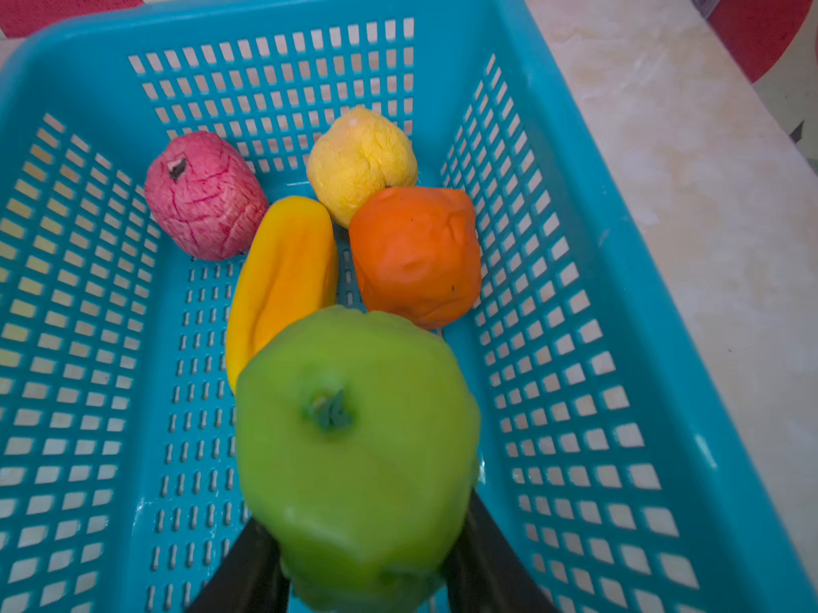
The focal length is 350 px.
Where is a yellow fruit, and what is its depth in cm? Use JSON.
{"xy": [363, 160], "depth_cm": 19.8}
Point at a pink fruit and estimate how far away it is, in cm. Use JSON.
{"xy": [203, 192], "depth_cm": 19.5}
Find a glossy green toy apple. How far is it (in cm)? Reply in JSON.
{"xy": [360, 418], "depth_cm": 7.2}
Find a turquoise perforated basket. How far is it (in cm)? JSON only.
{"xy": [57, 492], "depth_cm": 15.2}
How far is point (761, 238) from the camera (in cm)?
22.6
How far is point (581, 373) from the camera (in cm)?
13.4
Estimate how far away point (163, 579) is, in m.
0.17
